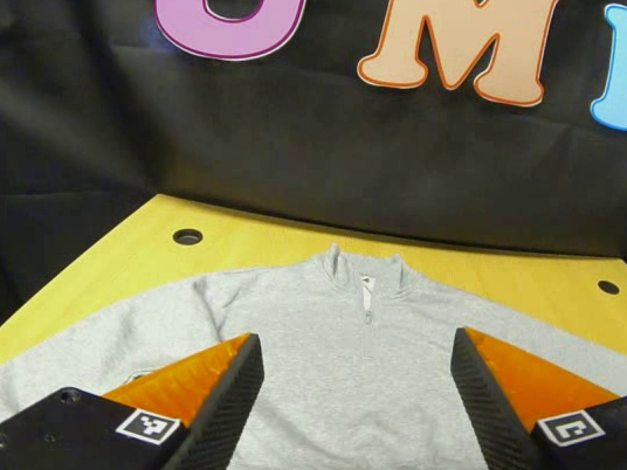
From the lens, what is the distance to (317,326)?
0.494 metres

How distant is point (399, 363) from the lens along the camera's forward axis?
44.3 cm

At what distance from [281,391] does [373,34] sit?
0.562 metres

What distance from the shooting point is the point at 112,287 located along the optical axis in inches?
19.71

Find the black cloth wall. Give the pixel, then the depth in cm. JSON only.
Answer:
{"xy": [339, 146], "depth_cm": 60.4}

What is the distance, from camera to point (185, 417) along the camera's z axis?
9.2 cm

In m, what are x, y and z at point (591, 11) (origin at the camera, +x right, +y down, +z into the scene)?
(0.465, -0.415, 0.389)

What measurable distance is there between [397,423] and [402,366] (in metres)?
0.098

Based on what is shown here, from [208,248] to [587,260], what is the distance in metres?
0.772

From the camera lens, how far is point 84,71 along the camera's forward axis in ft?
1.798

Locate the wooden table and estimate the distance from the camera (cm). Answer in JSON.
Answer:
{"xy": [538, 292], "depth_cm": 57.0}

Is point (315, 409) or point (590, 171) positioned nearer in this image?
point (315, 409)

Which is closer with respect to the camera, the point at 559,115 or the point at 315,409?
the point at 315,409

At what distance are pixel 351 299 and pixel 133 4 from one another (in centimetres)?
66.5

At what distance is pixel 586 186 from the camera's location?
0.574 metres

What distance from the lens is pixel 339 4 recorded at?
45.3cm

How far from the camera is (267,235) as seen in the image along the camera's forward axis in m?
0.677

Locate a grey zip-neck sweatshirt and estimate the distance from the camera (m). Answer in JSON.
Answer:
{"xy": [353, 368], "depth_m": 0.432}

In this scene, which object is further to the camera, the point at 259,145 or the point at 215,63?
the point at 259,145

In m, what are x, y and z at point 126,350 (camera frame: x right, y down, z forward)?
(-0.233, 0.169, 0.406)
